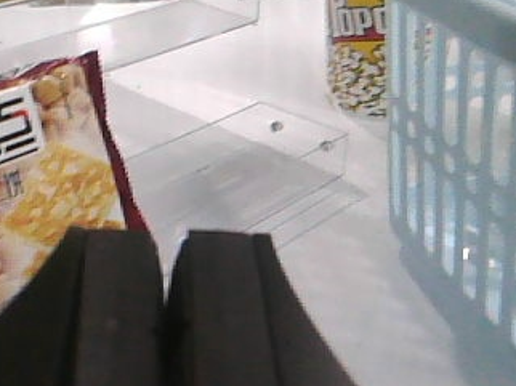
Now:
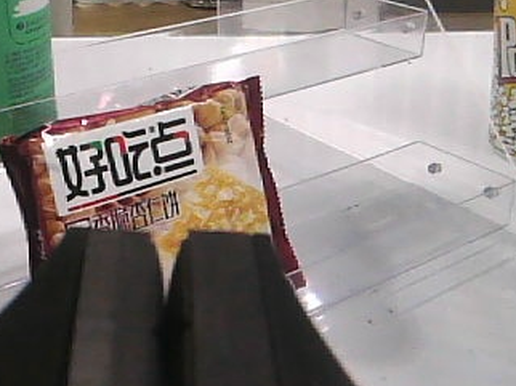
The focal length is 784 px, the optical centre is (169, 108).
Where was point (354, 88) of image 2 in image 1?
[203, 53]
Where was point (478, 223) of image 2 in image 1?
[317, 175]
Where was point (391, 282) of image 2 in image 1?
hidden
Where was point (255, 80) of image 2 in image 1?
[93, 55]
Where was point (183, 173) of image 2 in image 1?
[25, 152]
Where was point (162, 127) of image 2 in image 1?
out of view
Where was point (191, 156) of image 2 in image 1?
[31, 134]
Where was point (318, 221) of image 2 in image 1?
[169, 187]
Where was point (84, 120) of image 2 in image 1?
out of view
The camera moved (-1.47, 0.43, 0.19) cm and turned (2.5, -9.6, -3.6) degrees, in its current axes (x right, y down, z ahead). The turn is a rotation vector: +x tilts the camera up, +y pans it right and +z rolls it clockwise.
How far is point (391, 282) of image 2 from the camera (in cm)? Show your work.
In image 1: hidden, so can't triangulate
Estimated depth ≈ 45.9 cm
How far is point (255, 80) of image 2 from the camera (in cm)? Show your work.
In image 1: (93, 55)
Lens distortion: small
Without the rotation = (93, 55) rotated by (-2.5, 9.6, 3.6) degrees = (227, 89)
Disparity in x = 227 - 255 = -28 px
Pixels from centre = 227 - 169 = 58 px
Depth = (focal length · move right - pixels from centre · move ahead) / disparity = (784 · (-1.47) - 58 · 0.19) / (-28) = (-1152.48 - 11.02) / (-28) = -1163.5 / (-28) = 41.6 cm
